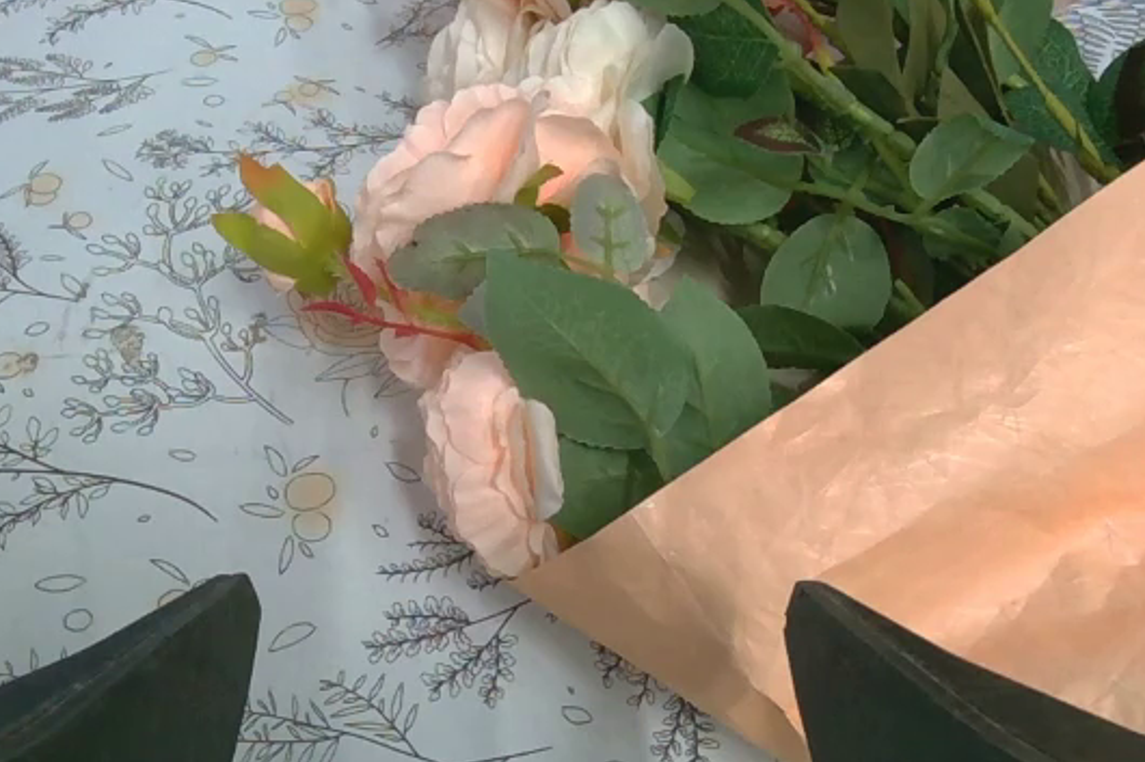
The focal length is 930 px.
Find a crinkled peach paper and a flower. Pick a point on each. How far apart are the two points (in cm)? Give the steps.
Crinkled peach paper: at (1111, 478), depth ≈ 17.9 cm
Flower: at (493, 445), depth ≈ 20.2 cm
Difference in the image plane ≈ 12.1 cm
Depth difference = 20.2 - 17.9 = 2.3 cm
Straight-line distance = √(difference in the image plane² + depth difference²) = √(12.1² + 2.3²) = 12.3 cm
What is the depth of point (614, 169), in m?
0.224
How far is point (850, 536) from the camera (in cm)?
17.6
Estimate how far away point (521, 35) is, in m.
0.259
